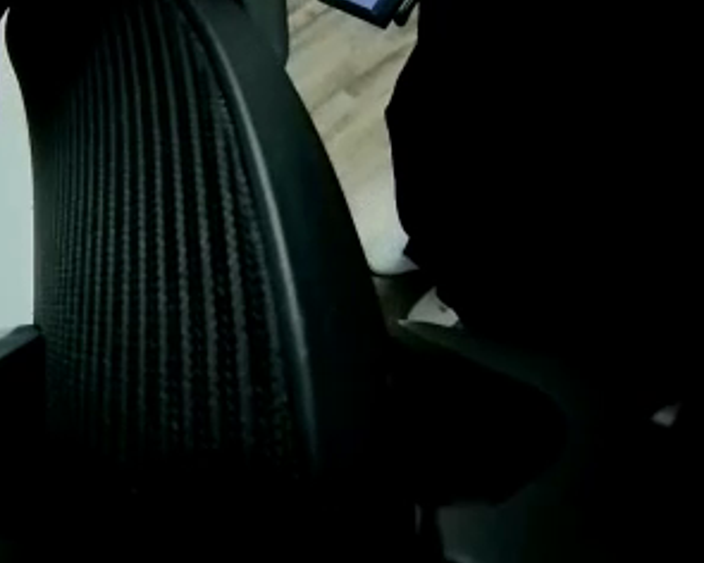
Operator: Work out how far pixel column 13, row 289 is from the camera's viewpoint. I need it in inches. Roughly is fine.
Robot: It's about 15 inches away.
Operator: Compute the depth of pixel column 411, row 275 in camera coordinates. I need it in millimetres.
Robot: 1358 millimetres or so.
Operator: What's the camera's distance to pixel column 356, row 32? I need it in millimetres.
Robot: Depth: 1307 millimetres.
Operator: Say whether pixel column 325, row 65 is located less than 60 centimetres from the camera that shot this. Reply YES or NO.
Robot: NO
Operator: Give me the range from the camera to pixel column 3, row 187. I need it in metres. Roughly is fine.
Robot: Approximately 0.41 metres.
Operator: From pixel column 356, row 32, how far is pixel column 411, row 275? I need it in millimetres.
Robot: About 1007 millimetres.
